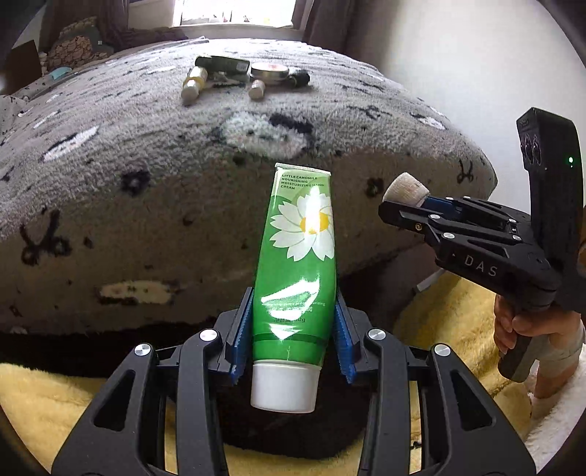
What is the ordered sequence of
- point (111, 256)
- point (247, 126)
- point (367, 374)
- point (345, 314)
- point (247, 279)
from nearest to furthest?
point (367, 374) → point (345, 314) → point (111, 256) → point (247, 126) → point (247, 279)

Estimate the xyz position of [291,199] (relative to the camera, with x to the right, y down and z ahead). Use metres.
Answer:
(-0.001, -0.023, 0.142)

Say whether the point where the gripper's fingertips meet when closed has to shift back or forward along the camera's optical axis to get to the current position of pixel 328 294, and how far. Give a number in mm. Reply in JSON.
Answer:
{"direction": "back", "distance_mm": 29}

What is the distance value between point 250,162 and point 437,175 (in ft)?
0.87

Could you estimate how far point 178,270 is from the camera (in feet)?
0.65

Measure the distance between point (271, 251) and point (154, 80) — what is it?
44.3 cm

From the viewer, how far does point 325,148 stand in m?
0.21

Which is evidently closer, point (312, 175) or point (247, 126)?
point (312, 175)

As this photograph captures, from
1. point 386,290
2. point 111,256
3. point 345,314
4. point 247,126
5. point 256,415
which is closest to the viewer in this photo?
point 345,314

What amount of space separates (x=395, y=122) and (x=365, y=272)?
0.55 metres

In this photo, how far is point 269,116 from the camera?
0.21m

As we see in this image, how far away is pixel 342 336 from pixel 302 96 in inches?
12.02

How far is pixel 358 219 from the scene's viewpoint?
26.0 centimetres

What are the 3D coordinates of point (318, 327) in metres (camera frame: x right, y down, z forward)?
(0.011, 0.039, 0.091)

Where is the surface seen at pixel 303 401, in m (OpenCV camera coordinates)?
(0.004, 0.068, 0.074)

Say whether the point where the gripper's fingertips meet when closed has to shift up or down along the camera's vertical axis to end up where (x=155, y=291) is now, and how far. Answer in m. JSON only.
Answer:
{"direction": "down", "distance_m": 0.025}

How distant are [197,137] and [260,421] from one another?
0.51 m

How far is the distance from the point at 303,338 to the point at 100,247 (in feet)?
0.60

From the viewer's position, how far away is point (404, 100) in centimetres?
43.8

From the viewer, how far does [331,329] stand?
97 mm

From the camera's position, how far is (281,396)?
73 millimetres

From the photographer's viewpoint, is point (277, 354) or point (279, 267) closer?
point (277, 354)

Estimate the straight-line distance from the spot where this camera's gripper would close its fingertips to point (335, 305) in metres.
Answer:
0.04

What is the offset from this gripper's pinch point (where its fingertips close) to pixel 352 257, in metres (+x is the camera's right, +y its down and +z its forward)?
(0.087, -0.002, 0.196)

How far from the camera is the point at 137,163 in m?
0.15

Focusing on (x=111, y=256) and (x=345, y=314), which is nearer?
(x=345, y=314)

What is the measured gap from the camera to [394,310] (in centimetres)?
66.6
